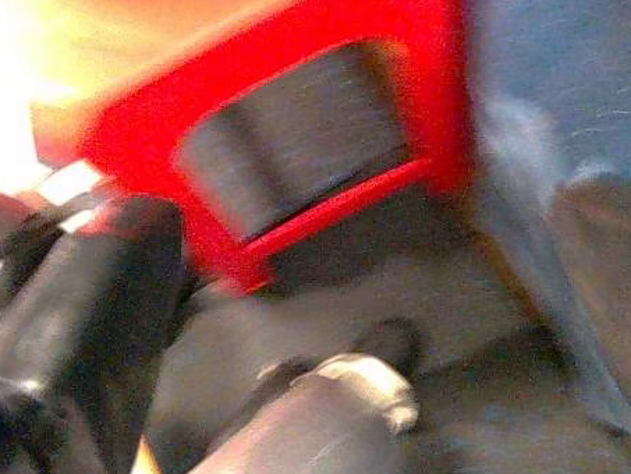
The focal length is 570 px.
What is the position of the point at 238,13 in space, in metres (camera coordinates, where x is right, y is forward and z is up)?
(-0.041, 0.294, 0.120)

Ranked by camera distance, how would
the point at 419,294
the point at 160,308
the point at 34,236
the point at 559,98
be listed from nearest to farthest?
1. the point at 160,308
2. the point at 559,98
3. the point at 34,236
4. the point at 419,294

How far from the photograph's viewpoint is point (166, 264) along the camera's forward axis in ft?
0.270

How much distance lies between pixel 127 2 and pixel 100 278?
0.904 feet

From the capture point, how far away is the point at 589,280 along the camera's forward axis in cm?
9.0

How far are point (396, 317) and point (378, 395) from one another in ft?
1.233

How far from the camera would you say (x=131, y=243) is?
7.4 centimetres

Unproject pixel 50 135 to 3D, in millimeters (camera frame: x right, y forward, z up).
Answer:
(-153, 318, 58)

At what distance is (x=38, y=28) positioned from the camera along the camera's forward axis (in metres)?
0.306

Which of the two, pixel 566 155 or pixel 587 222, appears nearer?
pixel 587 222

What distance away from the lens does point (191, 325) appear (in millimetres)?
741

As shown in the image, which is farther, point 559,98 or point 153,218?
point 559,98

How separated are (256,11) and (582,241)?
0.250m

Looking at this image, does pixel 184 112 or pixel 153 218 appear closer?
pixel 153 218

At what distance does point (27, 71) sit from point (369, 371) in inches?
10.52

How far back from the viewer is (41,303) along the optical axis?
64 mm

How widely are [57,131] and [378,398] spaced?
0.758 ft

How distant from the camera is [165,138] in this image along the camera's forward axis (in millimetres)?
350

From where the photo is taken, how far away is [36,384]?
59 mm

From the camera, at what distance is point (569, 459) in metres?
0.618

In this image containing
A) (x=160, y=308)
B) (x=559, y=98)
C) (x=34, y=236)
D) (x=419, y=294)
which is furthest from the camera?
(x=419, y=294)

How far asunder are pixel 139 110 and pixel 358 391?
197 mm

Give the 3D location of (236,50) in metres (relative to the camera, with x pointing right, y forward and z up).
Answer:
(-0.045, 0.311, 0.105)
